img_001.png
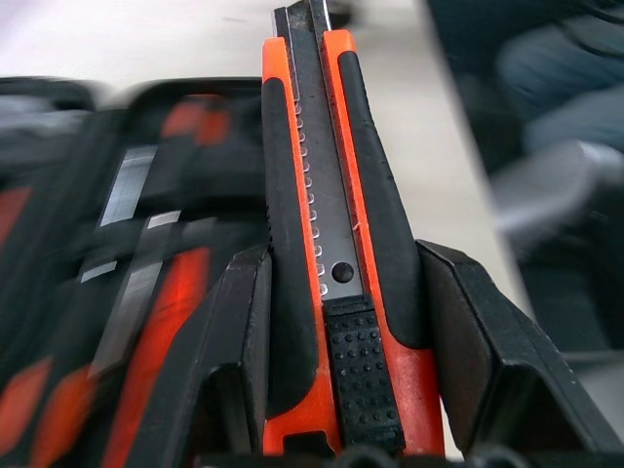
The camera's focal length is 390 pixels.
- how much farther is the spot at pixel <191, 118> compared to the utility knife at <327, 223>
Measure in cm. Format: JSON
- {"value_cm": 11.6}
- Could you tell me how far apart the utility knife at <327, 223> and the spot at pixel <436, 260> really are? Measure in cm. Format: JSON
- {"value_cm": 3.2}
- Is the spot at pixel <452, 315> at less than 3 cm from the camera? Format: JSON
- {"value": false}
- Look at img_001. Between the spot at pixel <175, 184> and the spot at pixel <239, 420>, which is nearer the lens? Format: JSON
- {"value": "spot at pixel <239, 420>"}
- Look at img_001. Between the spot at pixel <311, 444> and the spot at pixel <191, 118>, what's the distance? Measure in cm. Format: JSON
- {"value_cm": 19.5}
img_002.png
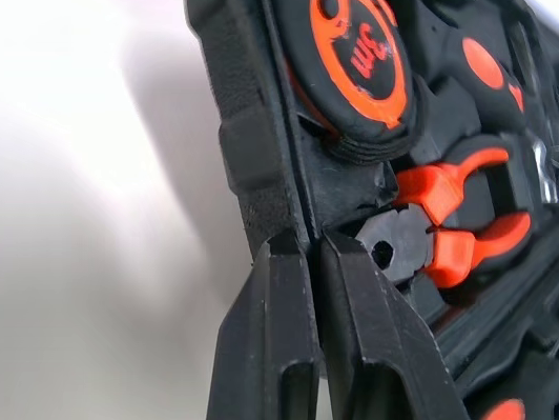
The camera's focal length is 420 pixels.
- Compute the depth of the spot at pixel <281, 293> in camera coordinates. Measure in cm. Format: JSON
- {"value_cm": 6.9}
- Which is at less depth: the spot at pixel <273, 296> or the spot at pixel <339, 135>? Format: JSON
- {"value": "spot at pixel <273, 296>"}
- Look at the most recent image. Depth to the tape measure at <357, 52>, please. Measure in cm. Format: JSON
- {"value_cm": 11.4}
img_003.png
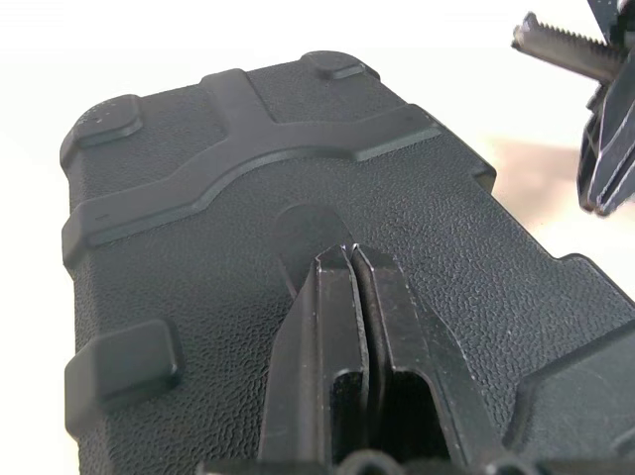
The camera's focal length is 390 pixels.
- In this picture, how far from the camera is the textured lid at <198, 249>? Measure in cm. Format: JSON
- {"value_cm": 11.3}
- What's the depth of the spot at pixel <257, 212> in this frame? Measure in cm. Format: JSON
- {"value_cm": 12.1}
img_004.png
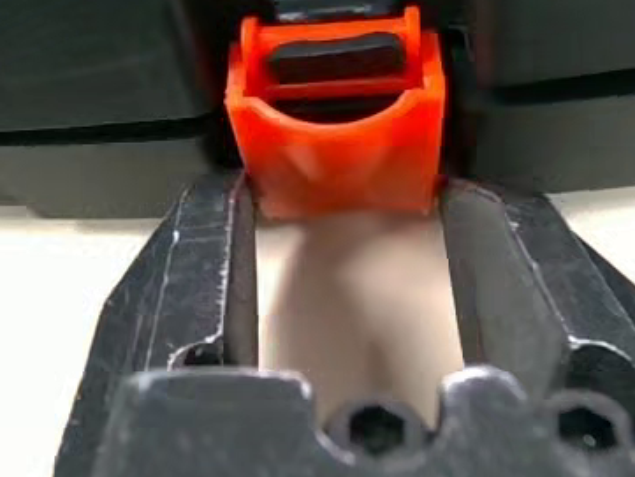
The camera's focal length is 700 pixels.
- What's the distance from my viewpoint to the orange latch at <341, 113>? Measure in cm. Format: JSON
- {"value_cm": 9.1}
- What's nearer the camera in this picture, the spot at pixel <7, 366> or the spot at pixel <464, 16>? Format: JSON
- {"value": "spot at pixel <464, 16>"}
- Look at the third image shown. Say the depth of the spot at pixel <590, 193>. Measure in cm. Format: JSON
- {"value_cm": 12.7}
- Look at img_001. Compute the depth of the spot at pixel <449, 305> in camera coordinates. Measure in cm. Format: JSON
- {"value_cm": 7.4}
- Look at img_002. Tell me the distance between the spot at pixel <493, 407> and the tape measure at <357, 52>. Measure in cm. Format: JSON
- {"value_cm": 11.5}
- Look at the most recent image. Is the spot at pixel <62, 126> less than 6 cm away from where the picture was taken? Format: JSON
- {"value": false}
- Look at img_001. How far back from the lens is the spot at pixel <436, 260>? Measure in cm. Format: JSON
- {"value_cm": 8.5}
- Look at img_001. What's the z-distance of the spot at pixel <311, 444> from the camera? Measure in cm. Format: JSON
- {"value_cm": 7.5}
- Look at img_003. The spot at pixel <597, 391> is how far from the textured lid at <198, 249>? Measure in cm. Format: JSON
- {"value_cm": 10.4}
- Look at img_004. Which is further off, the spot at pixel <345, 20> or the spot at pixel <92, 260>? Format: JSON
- {"value": "spot at pixel <92, 260>"}
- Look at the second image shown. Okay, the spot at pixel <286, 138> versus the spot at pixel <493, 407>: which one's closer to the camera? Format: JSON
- {"value": "spot at pixel <286, 138>"}
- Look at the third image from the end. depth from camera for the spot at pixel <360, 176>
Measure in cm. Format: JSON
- {"value_cm": 11.9}
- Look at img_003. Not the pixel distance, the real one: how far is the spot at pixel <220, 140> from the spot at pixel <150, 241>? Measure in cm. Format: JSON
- {"value_cm": 4.6}
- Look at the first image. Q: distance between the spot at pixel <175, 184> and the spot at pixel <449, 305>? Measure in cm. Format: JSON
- {"value_cm": 15.5}
